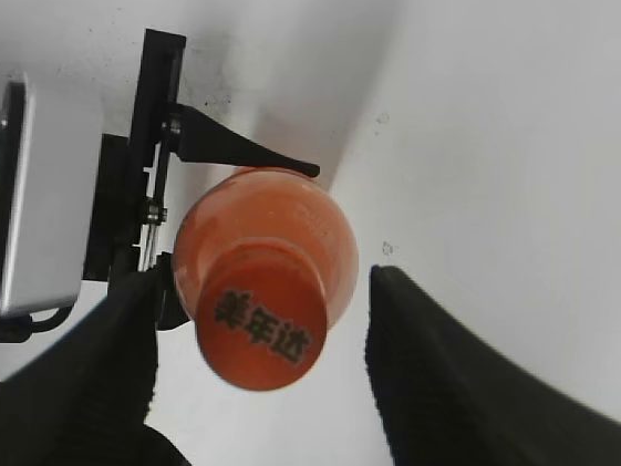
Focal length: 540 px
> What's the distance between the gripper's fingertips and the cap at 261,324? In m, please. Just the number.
0.014
